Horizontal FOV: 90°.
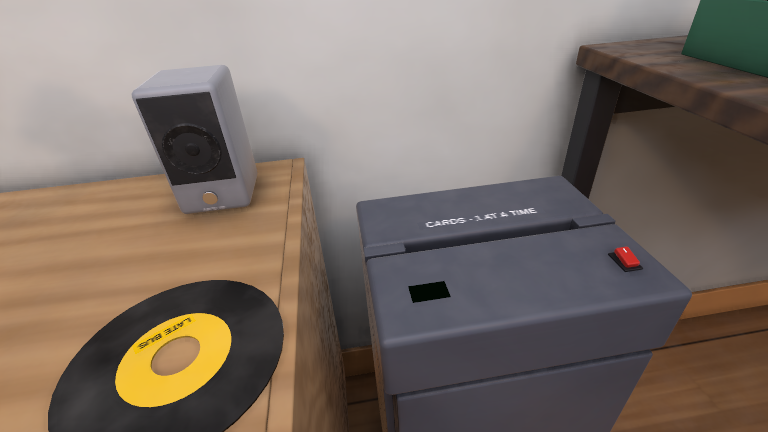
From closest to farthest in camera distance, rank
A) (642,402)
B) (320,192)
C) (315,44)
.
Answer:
(315,44), (320,192), (642,402)

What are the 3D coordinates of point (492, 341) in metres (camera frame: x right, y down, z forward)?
(0.106, 0.122, 0.374)

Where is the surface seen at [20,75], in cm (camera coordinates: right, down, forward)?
(-48.5, -18.8, 51.3)

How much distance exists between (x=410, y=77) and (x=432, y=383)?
433 millimetres

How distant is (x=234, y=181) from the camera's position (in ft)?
1.556

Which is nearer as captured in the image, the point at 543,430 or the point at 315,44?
the point at 543,430

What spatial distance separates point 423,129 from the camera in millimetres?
644

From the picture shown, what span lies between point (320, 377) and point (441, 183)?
0.401 m

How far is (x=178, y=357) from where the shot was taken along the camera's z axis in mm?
316

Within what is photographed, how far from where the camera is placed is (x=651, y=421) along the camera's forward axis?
84.7 centimetres

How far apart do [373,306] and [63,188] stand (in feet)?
1.702

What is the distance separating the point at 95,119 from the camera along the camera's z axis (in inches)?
21.95

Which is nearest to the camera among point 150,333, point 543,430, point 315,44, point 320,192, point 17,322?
point 150,333

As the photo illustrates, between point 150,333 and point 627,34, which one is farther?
point 627,34

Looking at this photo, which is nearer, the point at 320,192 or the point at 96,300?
the point at 96,300

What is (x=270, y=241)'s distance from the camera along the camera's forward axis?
1.440ft

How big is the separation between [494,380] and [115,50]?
0.631 meters

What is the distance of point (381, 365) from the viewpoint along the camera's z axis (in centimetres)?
38.0

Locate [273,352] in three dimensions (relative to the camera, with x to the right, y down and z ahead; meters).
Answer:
(-0.090, 0.111, 0.313)

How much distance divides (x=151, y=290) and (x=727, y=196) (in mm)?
1090

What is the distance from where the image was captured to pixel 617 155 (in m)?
0.734

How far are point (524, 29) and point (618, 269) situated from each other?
1.242 ft

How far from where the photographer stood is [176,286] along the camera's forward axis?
15.21 inches
